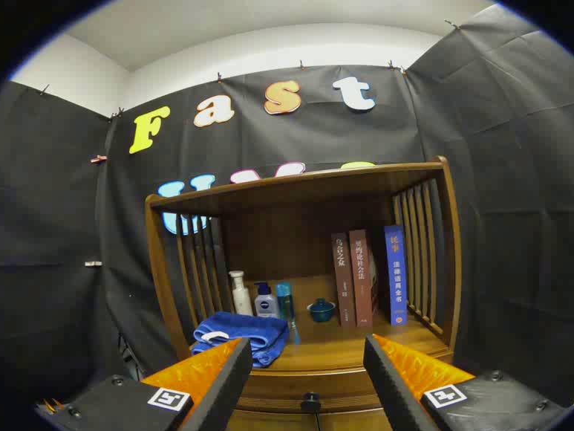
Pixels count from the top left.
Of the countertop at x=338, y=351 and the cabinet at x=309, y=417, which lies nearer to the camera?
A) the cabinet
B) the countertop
A
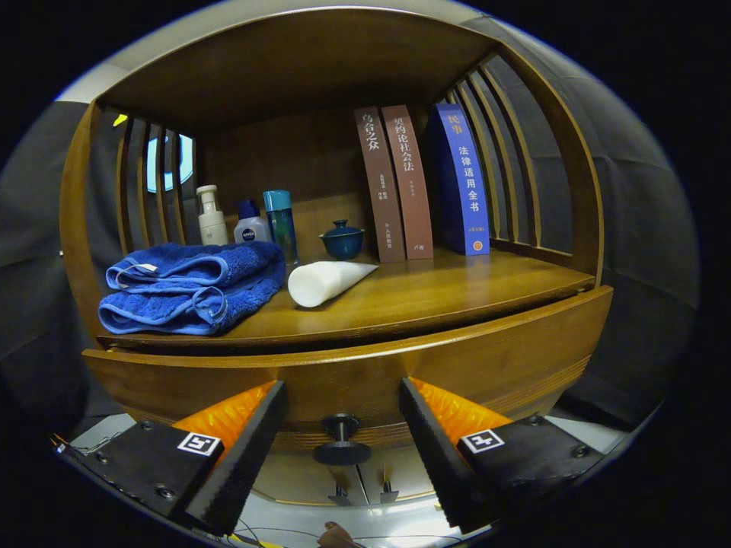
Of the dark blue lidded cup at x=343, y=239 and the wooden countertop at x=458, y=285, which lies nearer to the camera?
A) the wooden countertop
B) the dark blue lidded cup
A
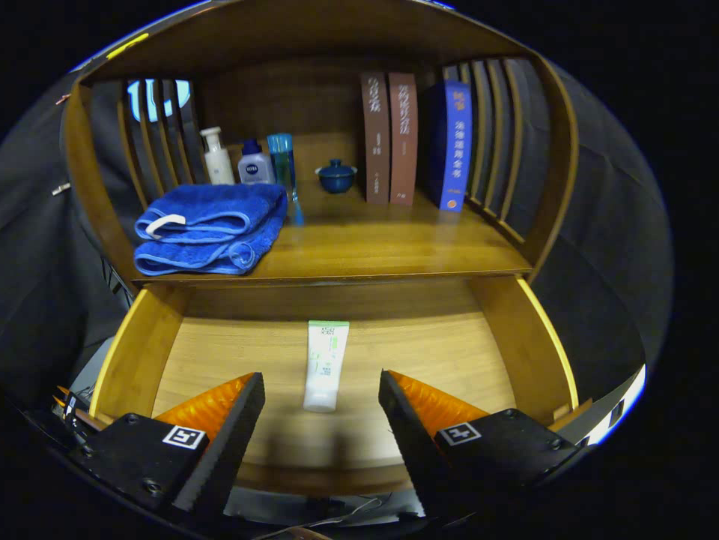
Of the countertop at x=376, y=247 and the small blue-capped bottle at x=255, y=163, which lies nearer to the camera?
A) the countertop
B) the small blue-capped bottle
A
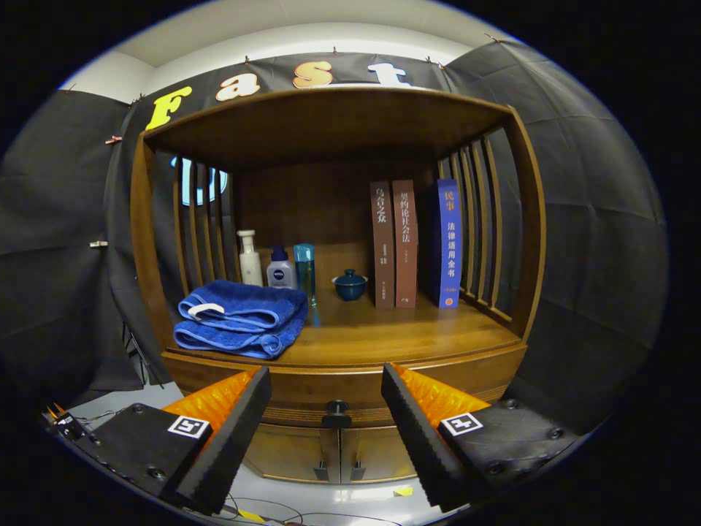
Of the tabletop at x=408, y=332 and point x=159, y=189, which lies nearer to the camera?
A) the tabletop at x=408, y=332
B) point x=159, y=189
A
